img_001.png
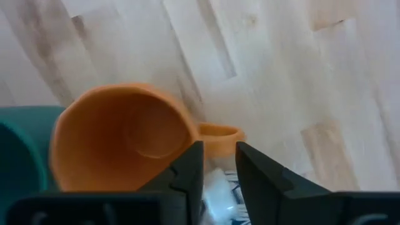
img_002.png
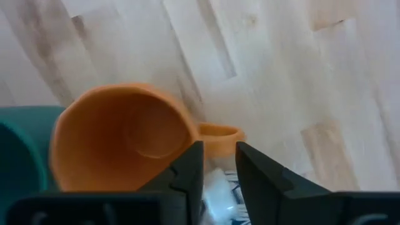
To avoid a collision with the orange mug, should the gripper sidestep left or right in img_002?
Right.
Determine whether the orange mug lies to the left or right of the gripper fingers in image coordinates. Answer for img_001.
Left.
